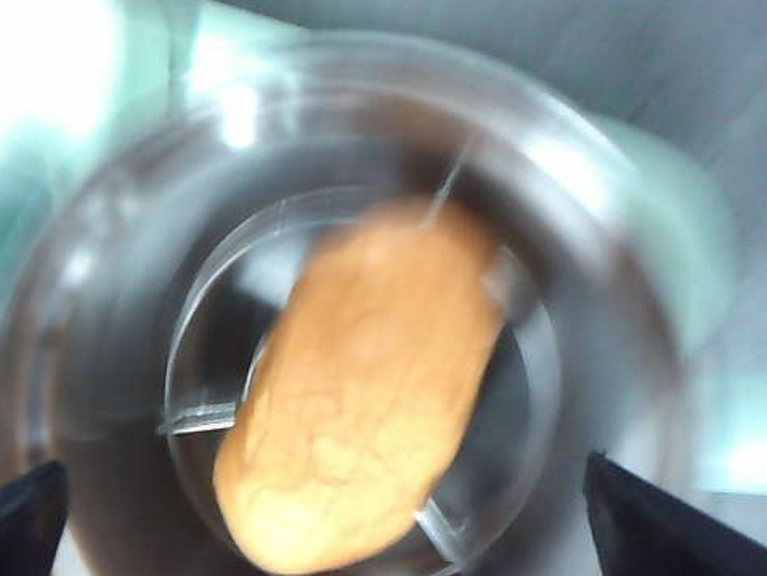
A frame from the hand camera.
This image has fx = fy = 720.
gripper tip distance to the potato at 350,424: 6.6 centimeters.
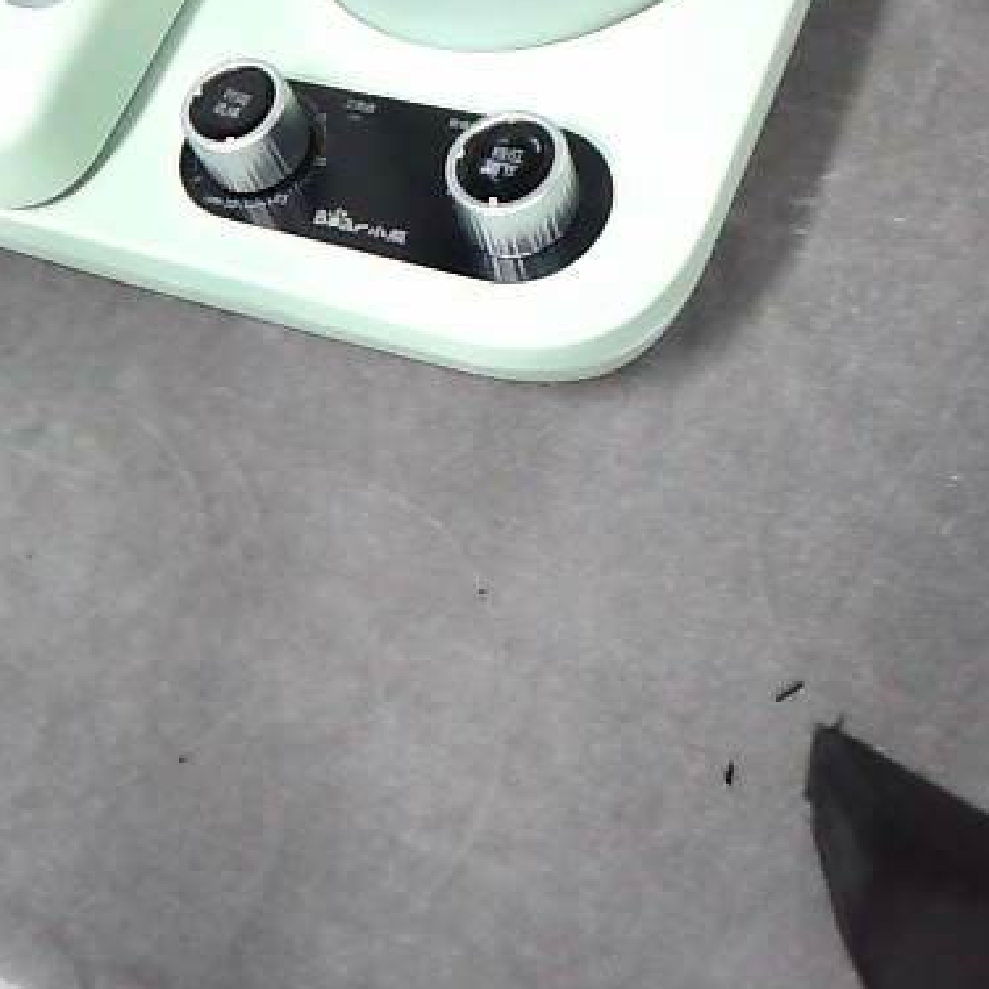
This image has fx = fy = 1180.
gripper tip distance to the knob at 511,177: 21.7 centimeters.
